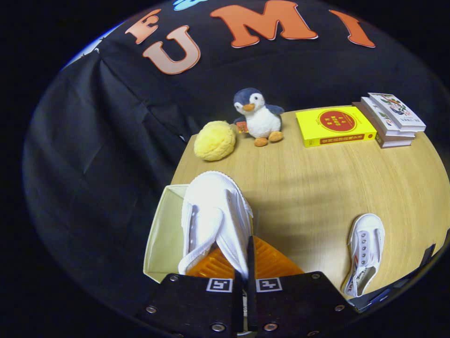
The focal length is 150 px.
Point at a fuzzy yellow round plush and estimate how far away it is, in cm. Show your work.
Pixel: (214, 140)
Edge pixels: (195, 140), (235, 140)
Size in the image = 235 - 195 = 40 px
True size: about 14.5 cm
Distance = focal length * true size / size in the image = 150 * 14.5 / 40 = 54.4 cm
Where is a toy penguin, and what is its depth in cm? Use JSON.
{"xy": [263, 114], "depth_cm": 46.5}
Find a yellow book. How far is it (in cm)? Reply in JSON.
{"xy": [335, 125], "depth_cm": 42.5}
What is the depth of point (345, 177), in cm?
35.8
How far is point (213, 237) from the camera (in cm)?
10.8
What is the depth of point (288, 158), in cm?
46.8
